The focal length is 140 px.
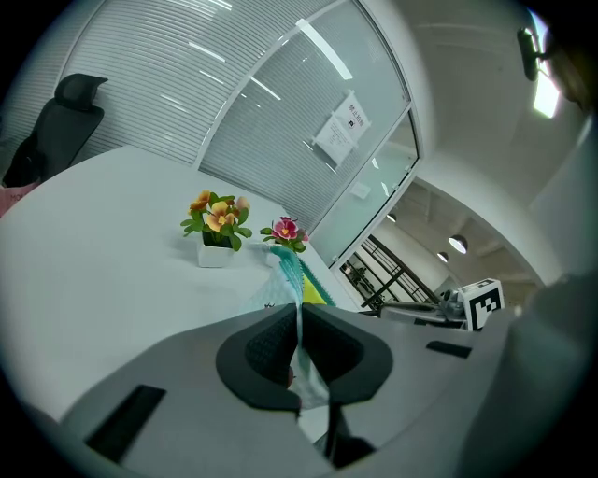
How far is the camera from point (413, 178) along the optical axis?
1.64 meters

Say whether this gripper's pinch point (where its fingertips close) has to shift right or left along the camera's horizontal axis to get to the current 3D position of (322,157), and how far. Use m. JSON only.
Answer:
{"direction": "right", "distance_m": 0.172}

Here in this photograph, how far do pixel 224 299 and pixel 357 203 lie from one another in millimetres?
2190

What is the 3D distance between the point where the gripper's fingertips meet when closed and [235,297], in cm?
20.3

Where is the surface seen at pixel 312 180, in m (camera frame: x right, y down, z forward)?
(0.111, -0.428, 1.032)

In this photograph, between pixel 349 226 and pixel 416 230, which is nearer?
pixel 349 226

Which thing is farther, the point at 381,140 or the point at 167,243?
the point at 381,140

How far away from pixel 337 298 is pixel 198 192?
2.125ft

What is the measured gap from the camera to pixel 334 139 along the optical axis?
33.94 inches

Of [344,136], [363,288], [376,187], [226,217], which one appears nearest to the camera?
[226,217]

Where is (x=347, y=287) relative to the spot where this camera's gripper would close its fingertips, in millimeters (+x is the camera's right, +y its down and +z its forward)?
(847, 832, 2197)

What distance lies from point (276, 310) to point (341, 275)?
2.65 meters

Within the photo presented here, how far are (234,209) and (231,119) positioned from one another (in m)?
0.67

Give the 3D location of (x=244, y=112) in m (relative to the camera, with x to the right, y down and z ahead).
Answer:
(-0.277, -0.642, 0.561)

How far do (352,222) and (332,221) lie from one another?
34.1cm

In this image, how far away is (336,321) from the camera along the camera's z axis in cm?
7.5

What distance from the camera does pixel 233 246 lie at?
0.813 ft

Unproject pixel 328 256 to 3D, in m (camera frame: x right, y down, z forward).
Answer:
(0.491, 0.321, 2.234)

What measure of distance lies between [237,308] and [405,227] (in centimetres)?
415.2

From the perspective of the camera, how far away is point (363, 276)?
2388 mm

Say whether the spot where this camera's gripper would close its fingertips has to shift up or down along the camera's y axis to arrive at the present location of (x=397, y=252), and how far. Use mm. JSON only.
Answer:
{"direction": "down", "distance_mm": 364}

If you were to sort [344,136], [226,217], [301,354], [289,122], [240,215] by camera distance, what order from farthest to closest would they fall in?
[344,136] → [289,122] → [240,215] → [226,217] → [301,354]

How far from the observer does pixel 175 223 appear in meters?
0.28

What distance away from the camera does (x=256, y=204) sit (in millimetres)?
711

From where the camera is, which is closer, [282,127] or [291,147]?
[282,127]

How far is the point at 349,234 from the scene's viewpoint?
2069 millimetres

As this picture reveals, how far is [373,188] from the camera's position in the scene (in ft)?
6.30
